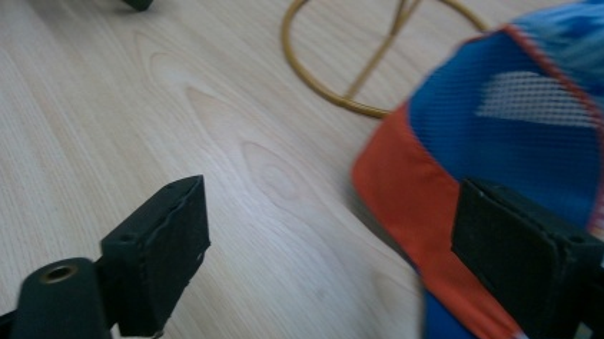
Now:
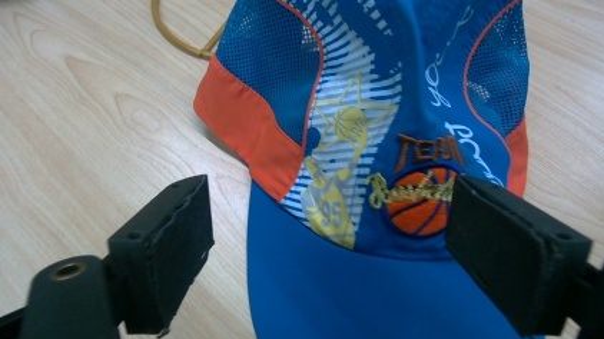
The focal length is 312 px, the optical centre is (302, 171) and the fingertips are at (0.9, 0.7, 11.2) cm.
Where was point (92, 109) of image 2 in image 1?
[215, 157]
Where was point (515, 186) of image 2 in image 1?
out of view
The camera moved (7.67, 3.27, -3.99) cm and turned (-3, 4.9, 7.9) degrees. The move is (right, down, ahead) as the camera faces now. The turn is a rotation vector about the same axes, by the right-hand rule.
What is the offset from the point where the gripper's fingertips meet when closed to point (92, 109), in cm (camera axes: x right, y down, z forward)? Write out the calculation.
Same point in image 1: (215, 157)
Lens distortion: small
Without the rotation = (215, 157) rotated by (3, -4.9, -7.9) degrees = (183, 154)
Disparity in x = 183 - 92 = 91 px
Pixels from centre = 183 - 302 = -119 px
Depth = (focal length * move right - pixels from centre * move ahead) / disparity = (312 * 7.67 - (-119) * (-3.99)) / 91 = (2393.04 - 474.81) / 91 = 1918.23 / 91 = 21.1 cm
Right of the camera ~ -14.4 cm
Down from the camera ~ -4.2 cm
Offset = (right, down, depth) - fingertips = (-14.4, -4.2, 21.1) - (0.9, 0.7, 11.2) = (-15.3, -4.9, 9.9) cm
Between the fingers? no
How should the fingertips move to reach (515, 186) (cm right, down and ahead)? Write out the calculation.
Same point in image 1: out of view, so can't triangulate
Depth ~ 18.0 cm
Right of the camera = (x - centre x) * depth / focal length = (515 - 302) * 18.0 / 312 = 12.3 cm
Down from the camera = (y - centre y) * depth / focal length = (186 - 171) * 18.0 / 312 = 0.9 cm
Offset = (right, down, depth) - fingertips = (12.3, 0.9, 18.0) - (0.9, 0.7, 11.2) = (11.4, 0.2, 6.8) cm
Between the fingers? no
